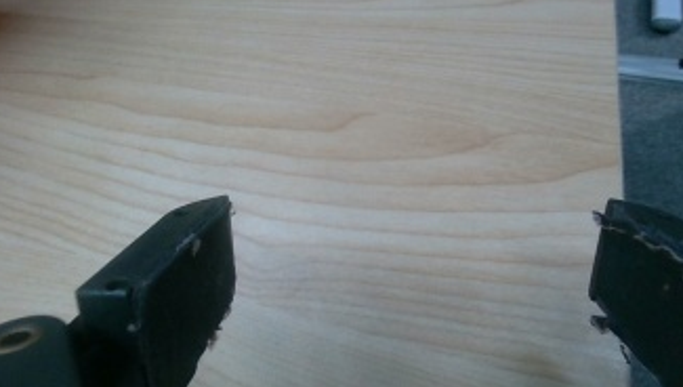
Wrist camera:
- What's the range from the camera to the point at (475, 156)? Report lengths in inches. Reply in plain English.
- From the lens, the point at (475, 156) is about 6.2 in away.
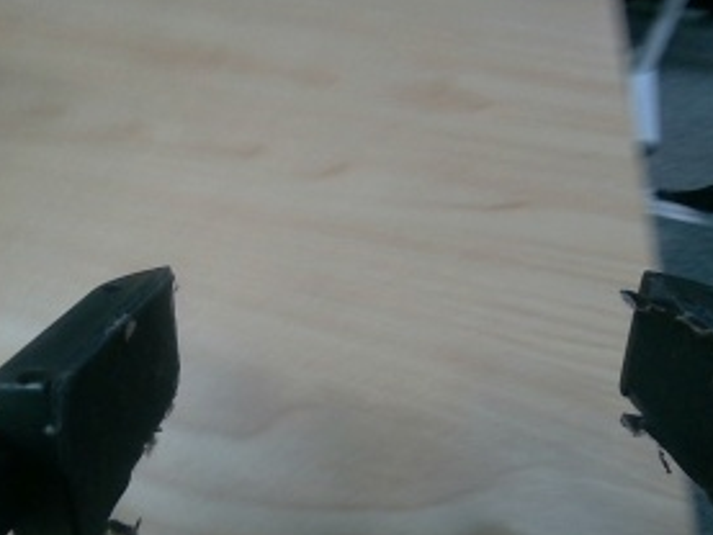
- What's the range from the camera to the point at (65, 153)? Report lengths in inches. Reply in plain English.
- From the lens, the point at (65, 153) is about 8.1 in away.
